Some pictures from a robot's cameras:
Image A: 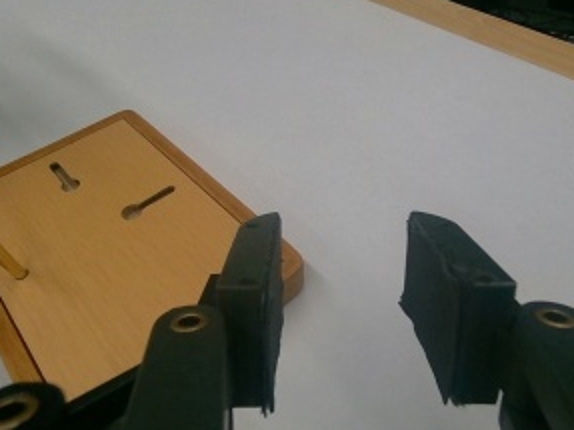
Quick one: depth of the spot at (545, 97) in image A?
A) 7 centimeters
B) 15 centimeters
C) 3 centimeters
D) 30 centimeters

D

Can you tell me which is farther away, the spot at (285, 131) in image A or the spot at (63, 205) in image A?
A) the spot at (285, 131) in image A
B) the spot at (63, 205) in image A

A

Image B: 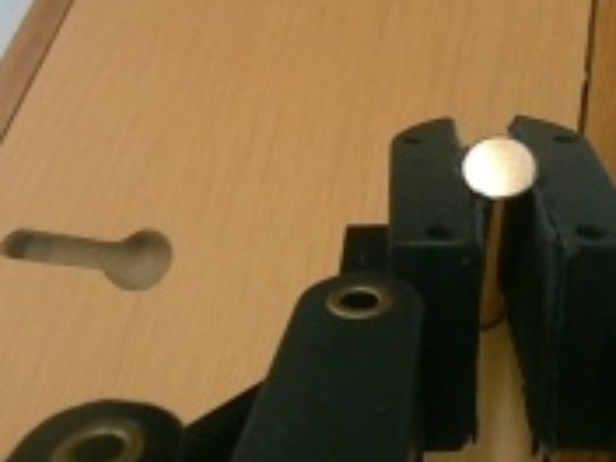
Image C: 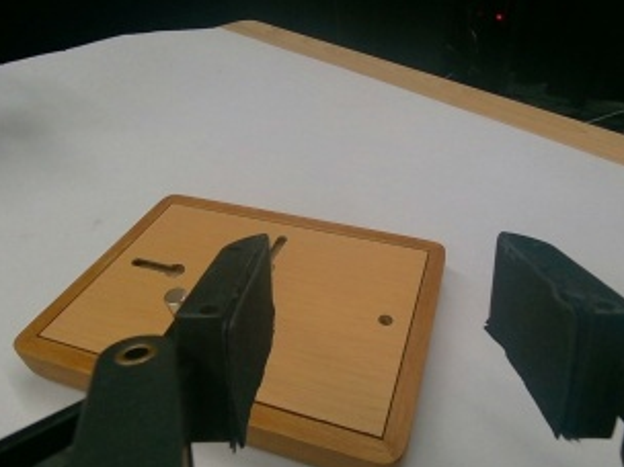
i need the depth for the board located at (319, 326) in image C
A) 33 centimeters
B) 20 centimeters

B

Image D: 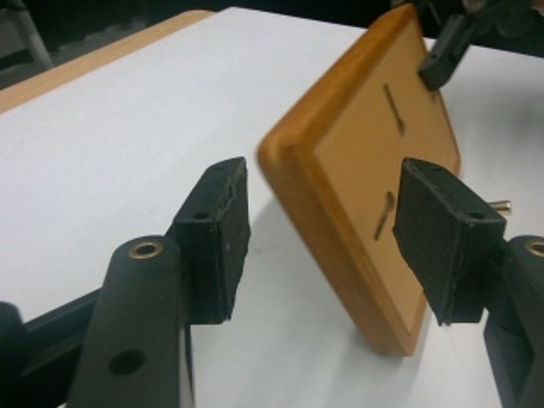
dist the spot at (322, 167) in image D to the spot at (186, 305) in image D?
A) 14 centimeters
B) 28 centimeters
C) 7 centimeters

C

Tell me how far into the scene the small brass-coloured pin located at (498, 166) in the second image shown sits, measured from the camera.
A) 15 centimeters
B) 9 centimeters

B

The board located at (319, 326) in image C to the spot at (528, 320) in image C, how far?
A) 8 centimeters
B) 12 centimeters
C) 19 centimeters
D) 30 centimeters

B

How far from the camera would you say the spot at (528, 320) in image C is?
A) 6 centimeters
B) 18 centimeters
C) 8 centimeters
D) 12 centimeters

C

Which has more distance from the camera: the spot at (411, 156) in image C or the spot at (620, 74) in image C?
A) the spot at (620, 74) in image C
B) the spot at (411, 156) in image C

A

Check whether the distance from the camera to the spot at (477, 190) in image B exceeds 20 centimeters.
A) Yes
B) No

B

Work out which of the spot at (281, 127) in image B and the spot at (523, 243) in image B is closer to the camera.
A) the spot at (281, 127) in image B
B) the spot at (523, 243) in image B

B

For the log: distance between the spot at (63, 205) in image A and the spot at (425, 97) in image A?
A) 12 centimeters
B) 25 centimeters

B

